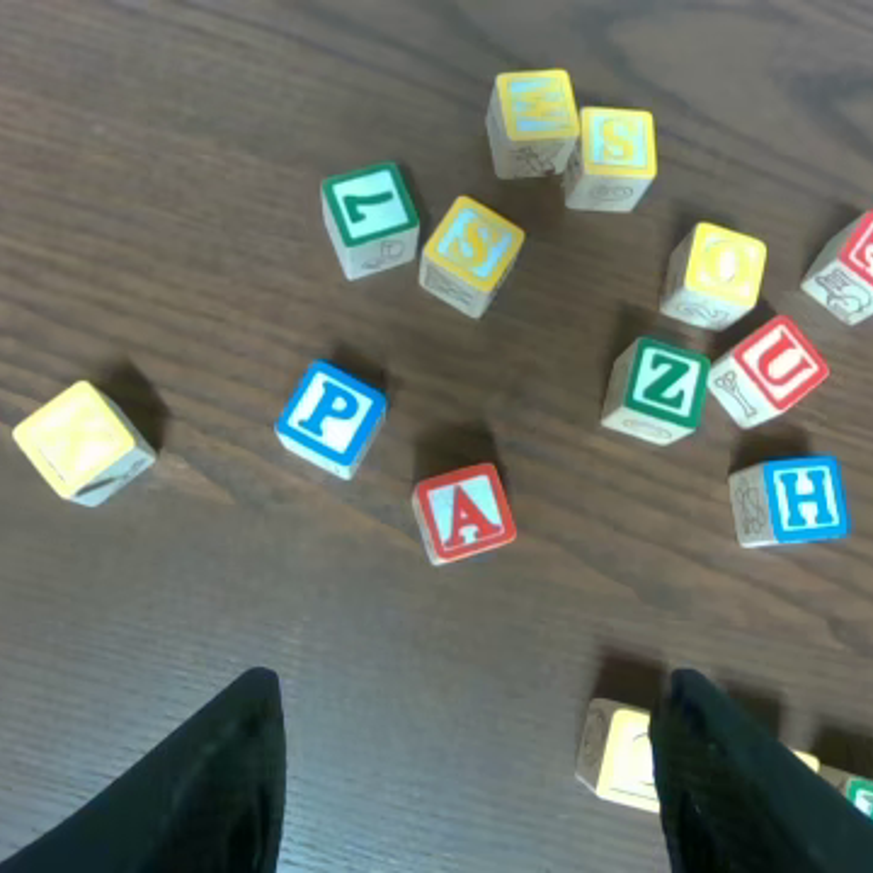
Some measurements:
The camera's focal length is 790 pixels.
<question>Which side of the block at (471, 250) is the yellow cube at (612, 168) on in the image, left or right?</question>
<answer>right</answer>
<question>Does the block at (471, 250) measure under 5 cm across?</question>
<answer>yes</answer>
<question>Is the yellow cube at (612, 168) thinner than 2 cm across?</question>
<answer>no</answer>
